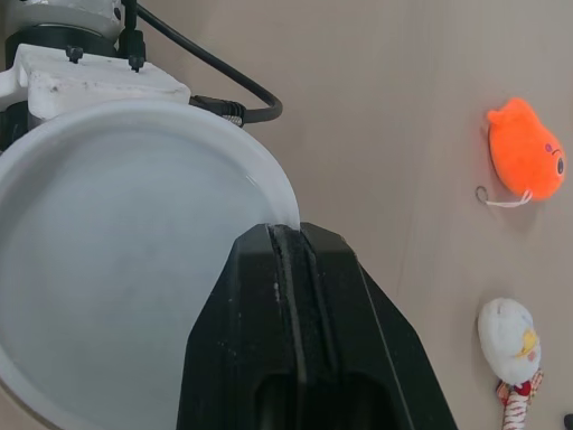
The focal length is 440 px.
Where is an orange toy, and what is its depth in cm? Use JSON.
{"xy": [528, 156], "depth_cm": 40.2}
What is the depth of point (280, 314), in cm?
6.3
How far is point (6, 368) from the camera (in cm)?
7.7
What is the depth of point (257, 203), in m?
0.106
